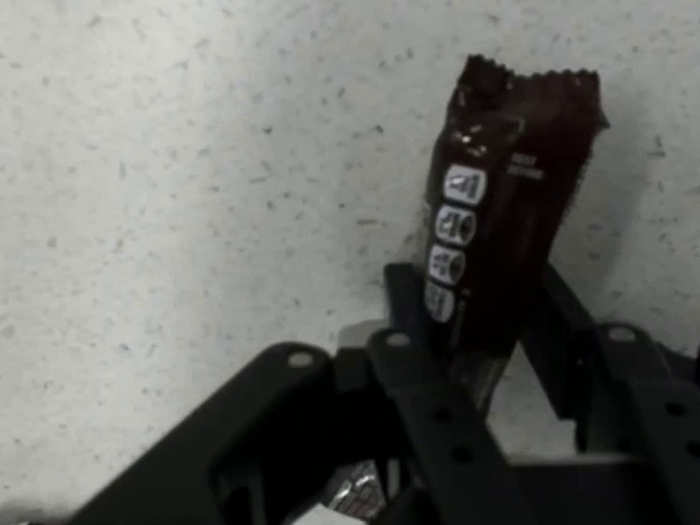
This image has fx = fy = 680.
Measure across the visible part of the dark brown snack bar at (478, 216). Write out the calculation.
Physical size ≈ 2.7 cm
Opposite edges: (424, 194), (550, 246)
Size in the image = √((550 − 424)² + (246 − 194)²) = 136 px
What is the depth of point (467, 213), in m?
0.131
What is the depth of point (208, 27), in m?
0.144
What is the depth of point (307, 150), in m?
0.156
